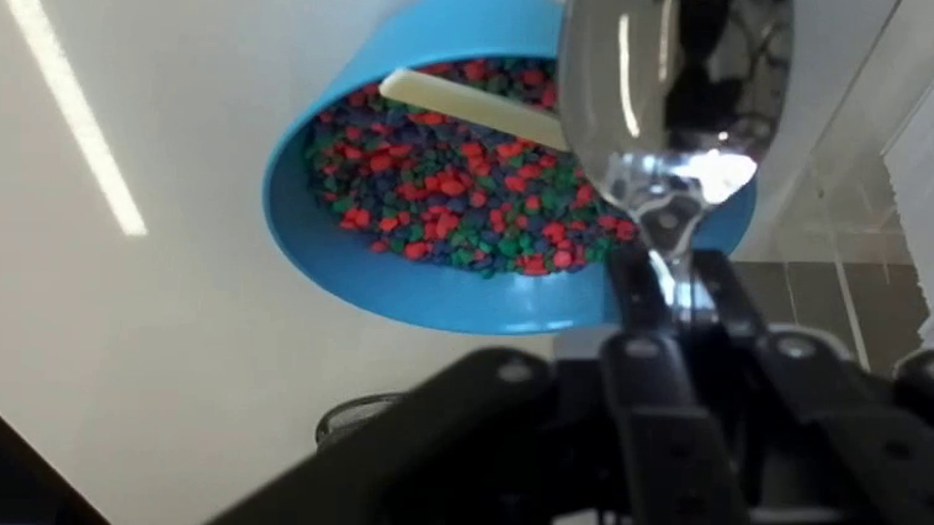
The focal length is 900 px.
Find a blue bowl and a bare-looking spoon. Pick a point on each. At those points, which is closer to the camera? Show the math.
Blue bowl: pixel (486, 20), depth ≈ 28.3 cm
Bare-looking spoon: pixel (677, 8), depth ≈ 14.9 cm
Compare the depths: 14.9 < 28.3
Closer to the camera: bare-looking spoon
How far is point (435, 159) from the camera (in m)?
0.359
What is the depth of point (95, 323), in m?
0.531
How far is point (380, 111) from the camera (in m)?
0.314
